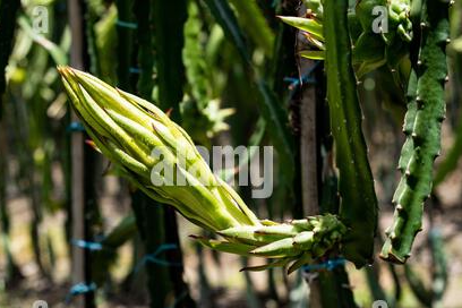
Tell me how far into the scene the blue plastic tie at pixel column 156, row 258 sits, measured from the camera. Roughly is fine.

Estimated at 1.84 m.

